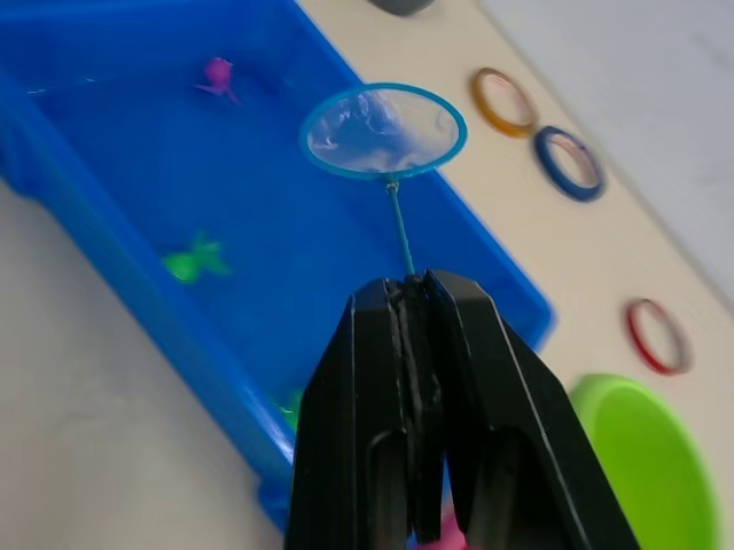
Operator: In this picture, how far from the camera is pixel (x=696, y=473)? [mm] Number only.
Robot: 319
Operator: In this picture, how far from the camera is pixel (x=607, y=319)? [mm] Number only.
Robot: 436
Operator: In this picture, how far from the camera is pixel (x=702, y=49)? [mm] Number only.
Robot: 498
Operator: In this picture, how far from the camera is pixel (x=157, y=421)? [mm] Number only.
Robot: 206
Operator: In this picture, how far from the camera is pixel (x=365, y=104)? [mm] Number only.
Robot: 203
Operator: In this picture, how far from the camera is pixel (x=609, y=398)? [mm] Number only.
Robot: 338
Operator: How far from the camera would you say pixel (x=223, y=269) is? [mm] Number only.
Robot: 245
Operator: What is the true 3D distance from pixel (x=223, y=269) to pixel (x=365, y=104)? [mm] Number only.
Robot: 116
